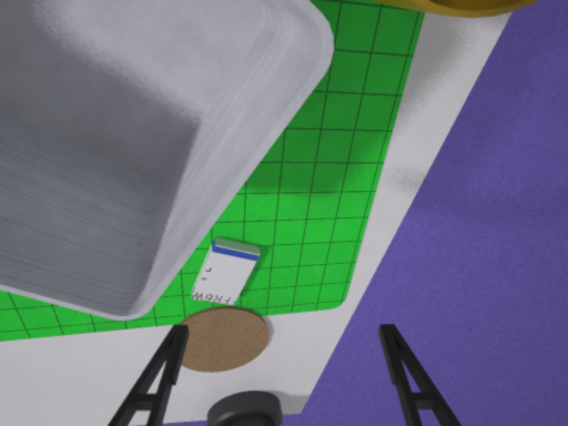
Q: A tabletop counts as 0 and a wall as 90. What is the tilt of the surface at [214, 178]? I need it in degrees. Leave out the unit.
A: 90
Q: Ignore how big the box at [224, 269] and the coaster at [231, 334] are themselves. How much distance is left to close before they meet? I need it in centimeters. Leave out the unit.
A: 1.2
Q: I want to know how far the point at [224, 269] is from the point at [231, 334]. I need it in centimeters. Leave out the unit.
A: 9.1
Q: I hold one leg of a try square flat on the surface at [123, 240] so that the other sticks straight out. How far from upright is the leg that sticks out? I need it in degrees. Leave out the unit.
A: 90
